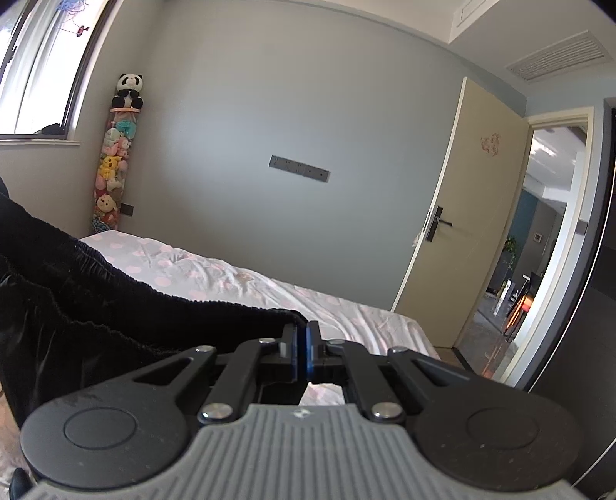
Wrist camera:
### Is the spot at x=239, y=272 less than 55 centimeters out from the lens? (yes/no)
No.

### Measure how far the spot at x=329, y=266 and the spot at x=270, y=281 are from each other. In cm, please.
Looks like 85.5 centimeters.

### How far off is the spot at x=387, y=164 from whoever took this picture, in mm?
It's 1917 millimeters away.

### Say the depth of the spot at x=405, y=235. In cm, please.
Close to 200.7 centimeters.

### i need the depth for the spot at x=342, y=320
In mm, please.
The spot at x=342, y=320 sits about 1185 millimeters away.

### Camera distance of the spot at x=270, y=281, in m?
It's 1.333 meters away.

